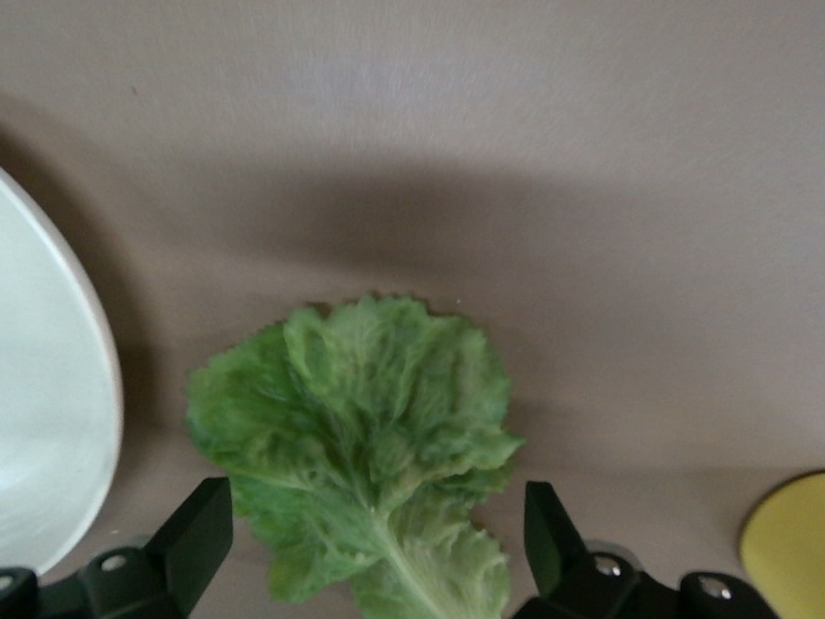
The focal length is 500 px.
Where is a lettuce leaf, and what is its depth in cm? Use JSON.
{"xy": [362, 445], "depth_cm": 17.8}
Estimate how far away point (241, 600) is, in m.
0.221
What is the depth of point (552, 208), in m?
0.167
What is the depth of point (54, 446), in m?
0.187
